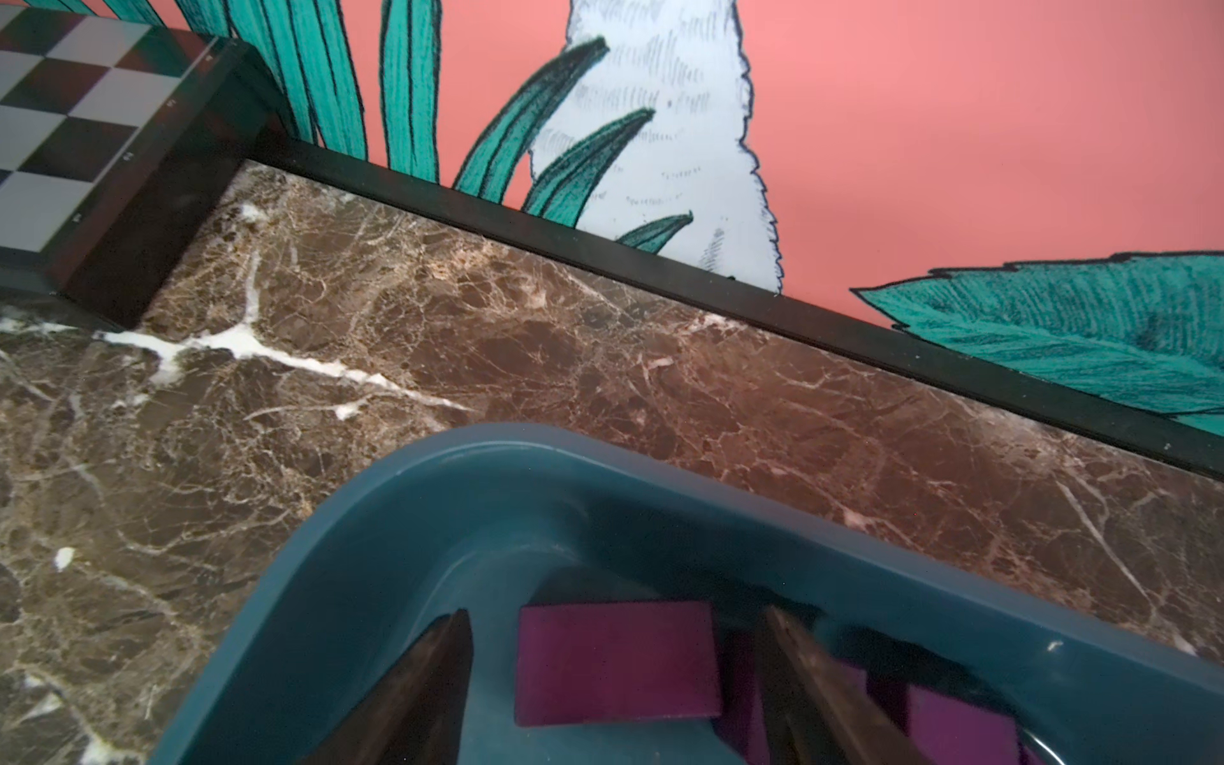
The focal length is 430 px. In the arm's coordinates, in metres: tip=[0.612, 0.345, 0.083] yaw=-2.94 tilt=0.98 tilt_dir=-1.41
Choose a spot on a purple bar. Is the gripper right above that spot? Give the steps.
Purple bar: pixel (614, 662)
Where the gripper would land: (600, 641)
Offset right in the picture ≈ 0.004 m
Offset up in the picture ≈ -0.005 m
Picture right, in the arm's axes = (cos(yaw), sin(yaw)) = (cos(-2.94), sin(-2.94)) = (-0.980, -0.200)
Picture up, in the arm's axes = (-sin(yaw), cos(yaw)) = (0.200, -0.980)
Move = offset right × picture right + offset up × picture up = 0.004 × (-0.980, -0.200) + (-0.005) × (0.200, -0.980) = (-0.005, 0.004) m
New position = tip + move = (0.612, 0.345) + (-0.005, 0.004) = (0.607, 0.349) m
Distance to move = √((-0.005)² + 0.004²) = 0.006 m
Lined up (within 0.02 m)? 0.006 < 0.02, so yes
